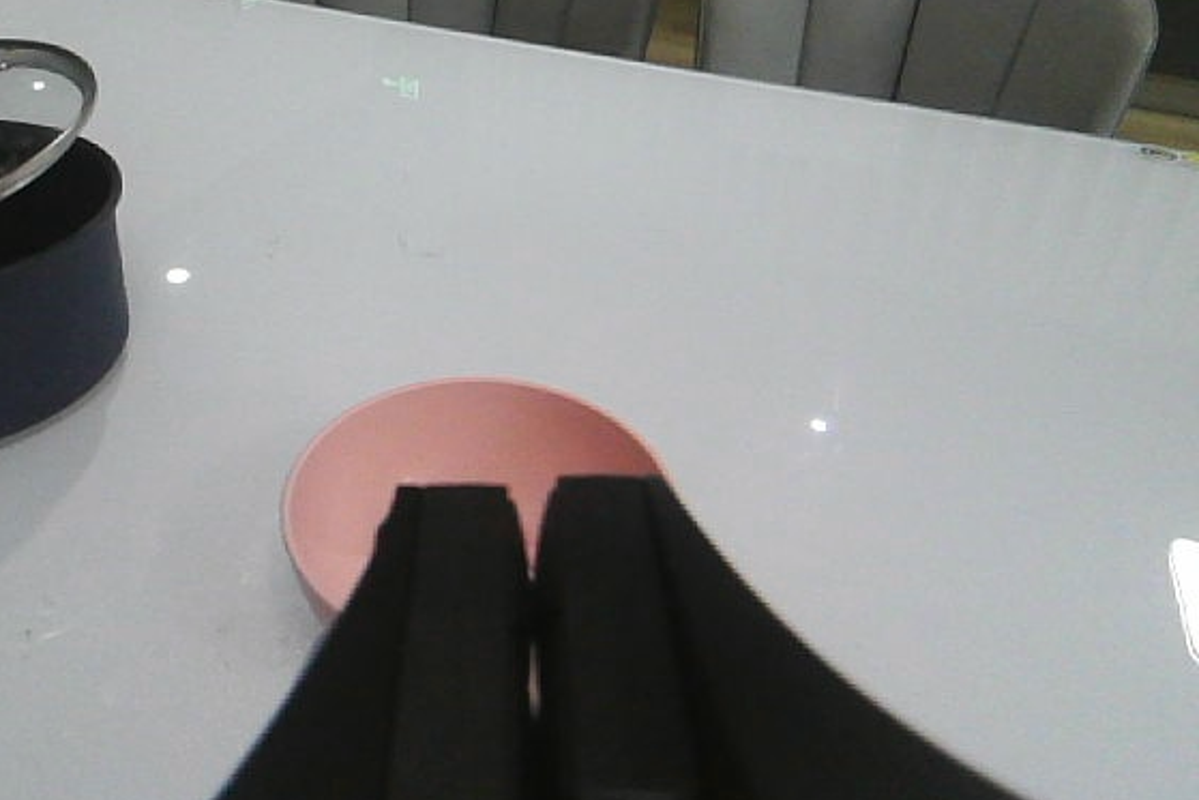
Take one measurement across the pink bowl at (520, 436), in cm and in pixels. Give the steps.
True span ~ 13.6 cm
Opposite edges: (283, 528), (622, 425)
Span in the image = sqrt((622 - 283)**2 + (528 - 425)**2) = 354 px
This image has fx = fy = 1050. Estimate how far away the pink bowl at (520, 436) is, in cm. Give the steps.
Distance = focal length * true span / span in the image = 1050 * 13.6 / 354 = 40.3 cm
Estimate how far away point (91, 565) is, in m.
0.403
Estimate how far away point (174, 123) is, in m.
0.767
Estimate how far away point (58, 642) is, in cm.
37.3
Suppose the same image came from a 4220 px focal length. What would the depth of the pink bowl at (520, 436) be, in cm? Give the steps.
Distance = focal length * true span / span in the image = 4220 * 13.6 / 354 = 162.1 cm
